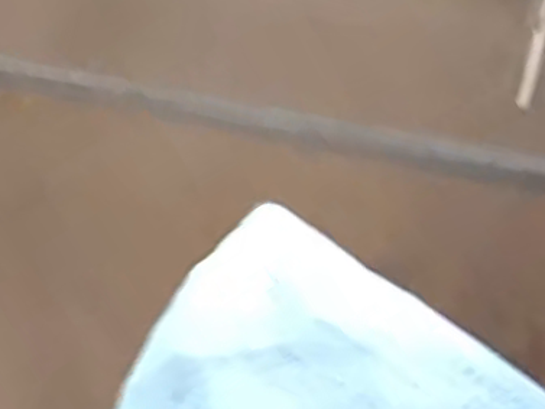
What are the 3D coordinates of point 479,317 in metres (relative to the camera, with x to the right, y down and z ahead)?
(0.333, 0.182, 1.328)

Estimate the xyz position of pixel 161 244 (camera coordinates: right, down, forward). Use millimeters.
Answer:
(-191, 71, 1448)

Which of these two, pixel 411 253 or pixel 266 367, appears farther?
pixel 411 253

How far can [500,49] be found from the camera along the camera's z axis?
4.882 feet

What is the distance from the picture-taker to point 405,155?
127.8 cm

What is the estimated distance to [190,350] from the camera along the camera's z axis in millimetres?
327

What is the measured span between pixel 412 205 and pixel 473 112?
32.1 cm

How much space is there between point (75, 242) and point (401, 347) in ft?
3.847

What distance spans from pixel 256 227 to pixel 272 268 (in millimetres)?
19

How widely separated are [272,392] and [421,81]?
1295 millimetres

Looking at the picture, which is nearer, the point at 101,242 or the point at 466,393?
the point at 466,393

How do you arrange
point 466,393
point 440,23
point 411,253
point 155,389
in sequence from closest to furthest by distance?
1. point 155,389
2. point 466,393
3. point 411,253
4. point 440,23

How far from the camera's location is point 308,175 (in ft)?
4.653

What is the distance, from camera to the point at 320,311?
13.11 inches

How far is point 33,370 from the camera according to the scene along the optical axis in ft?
4.587

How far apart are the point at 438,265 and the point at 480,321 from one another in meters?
0.113

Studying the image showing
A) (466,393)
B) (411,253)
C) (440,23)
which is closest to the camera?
(466,393)

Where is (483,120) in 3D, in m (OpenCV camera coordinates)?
(0.388, -0.153, 1.529)

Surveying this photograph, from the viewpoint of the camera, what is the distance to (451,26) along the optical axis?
1.500m

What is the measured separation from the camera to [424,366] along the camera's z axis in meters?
0.351

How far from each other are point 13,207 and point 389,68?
72.6cm

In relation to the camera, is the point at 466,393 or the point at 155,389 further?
the point at 466,393

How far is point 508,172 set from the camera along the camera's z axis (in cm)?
124.0
